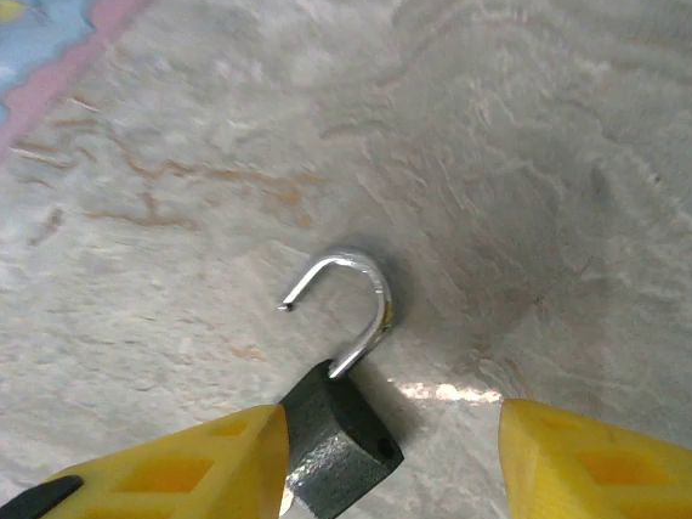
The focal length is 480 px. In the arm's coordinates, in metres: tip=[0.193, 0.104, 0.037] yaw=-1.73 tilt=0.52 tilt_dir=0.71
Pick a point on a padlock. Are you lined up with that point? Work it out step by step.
Padlock: pixel (339, 446)
Where the gripper would land: (435, 378)
Offset right in the picture ≈ -0.019 m
Offset up in the picture ≈ -0.014 m
Picture right, in the arm's axes = (cos(yaw), sin(yaw)) = (cos(-1.73), sin(-1.73)) = (-0.159, -0.987)
Picture up, in the arm's axes = (-sin(yaw), cos(yaw)) = (0.987, -0.159)
Move = offset right · picture right + offset up · picture up = -0.019 · (-0.159, -0.987) + (-0.014) · (0.987, -0.159) = (-0.011, 0.021) m
New position = tip + move = (0.193, 0.104) + (-0.011, 0.021) = (0.182, 0.125) m
Distance to move = √((-0.011)² + 0.021²) = 0.024 m
Lined up (within 0.02 m)? 0.024 ≥ 0.02, so no
